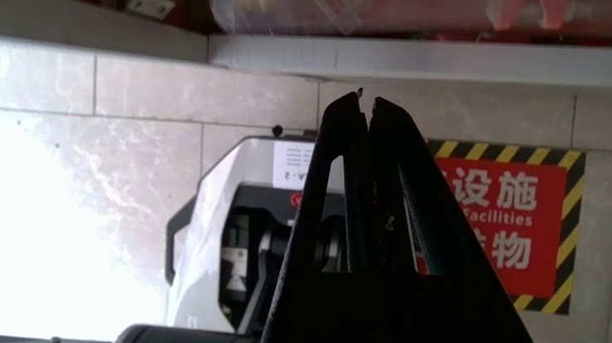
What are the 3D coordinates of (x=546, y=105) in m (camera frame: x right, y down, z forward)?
(0.550, -0.151, 1.198)

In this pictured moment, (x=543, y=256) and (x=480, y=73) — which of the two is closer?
(x=480, y=73)

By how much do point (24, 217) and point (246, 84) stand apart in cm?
75.8

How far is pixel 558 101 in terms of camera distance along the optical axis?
47.13 inches

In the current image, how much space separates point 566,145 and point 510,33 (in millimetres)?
982

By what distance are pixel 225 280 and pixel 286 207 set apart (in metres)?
0.233

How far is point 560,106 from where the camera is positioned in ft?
3.909

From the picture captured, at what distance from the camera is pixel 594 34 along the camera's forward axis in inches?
12.63

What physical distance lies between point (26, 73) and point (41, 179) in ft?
0.978

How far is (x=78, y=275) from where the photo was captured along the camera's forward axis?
154.2 cm

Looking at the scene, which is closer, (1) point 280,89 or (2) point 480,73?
(2) point 480,73

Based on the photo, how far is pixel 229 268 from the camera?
1.195 metres

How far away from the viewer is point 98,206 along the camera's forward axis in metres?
1.487

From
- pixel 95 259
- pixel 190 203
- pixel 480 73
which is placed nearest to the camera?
pixel 480 73

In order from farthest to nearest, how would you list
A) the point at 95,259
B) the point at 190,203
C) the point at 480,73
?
1. the point at 95,259
2. the point at 190,203
3. the point at 480,73

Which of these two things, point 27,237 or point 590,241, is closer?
point 590,241

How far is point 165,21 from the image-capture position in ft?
0.990

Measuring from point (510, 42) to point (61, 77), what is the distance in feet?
4.537

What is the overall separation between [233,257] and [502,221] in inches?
24.60

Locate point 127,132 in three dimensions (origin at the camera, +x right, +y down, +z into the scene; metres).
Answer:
(-0.473, -0.105, 1.433)

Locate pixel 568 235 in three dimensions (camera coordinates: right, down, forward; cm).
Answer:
(60.7, 14.7, 122.8)

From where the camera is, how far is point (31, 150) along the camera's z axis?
150.5 cm

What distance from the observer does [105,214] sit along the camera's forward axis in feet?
4.875
